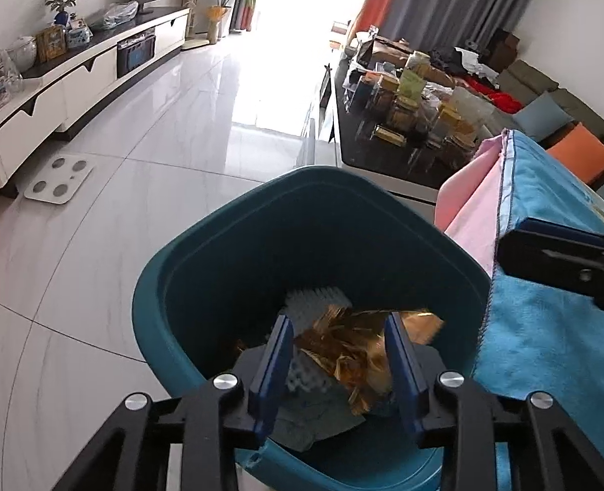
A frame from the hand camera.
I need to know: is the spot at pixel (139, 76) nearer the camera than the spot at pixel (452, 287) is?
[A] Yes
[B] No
B
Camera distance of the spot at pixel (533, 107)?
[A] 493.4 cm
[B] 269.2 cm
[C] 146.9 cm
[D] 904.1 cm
C
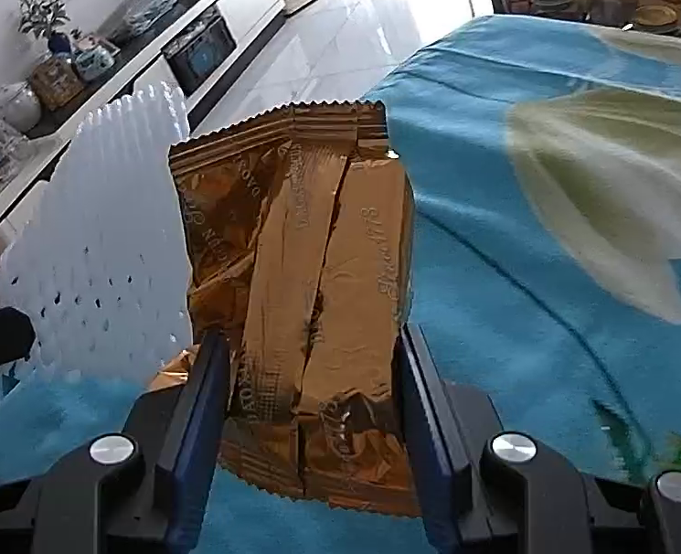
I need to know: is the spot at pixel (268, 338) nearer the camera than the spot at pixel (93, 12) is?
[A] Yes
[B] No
A
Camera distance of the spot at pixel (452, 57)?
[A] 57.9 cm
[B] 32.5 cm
B
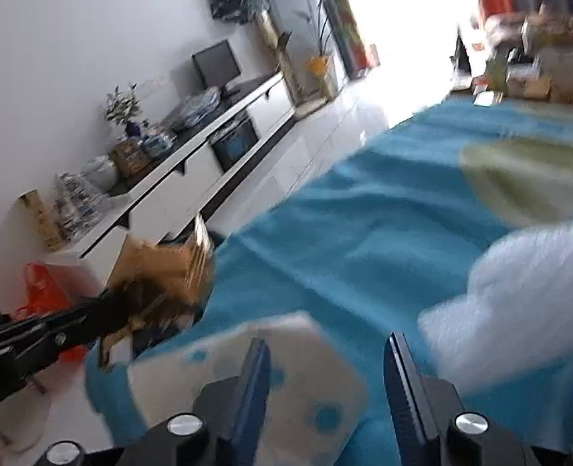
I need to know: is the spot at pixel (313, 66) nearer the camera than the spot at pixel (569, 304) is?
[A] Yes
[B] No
B
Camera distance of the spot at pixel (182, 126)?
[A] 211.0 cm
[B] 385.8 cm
A
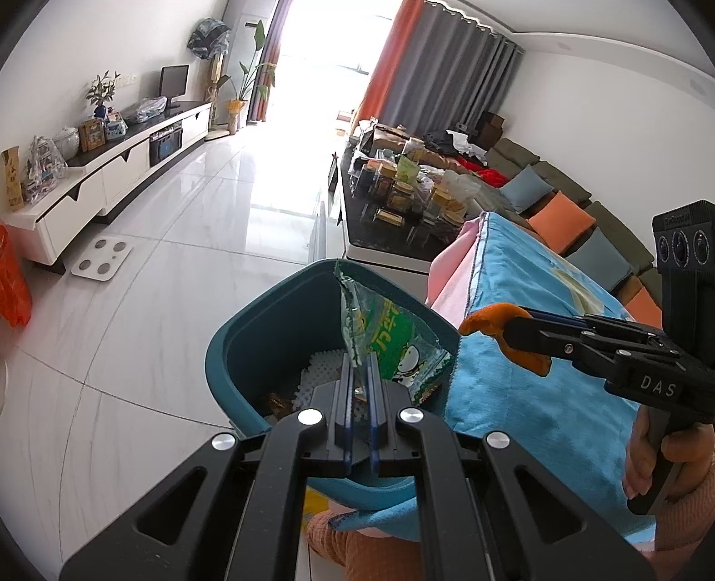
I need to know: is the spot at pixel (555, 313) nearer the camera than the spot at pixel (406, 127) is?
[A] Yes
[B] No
A
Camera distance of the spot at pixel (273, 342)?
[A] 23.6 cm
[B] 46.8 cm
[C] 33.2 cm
A
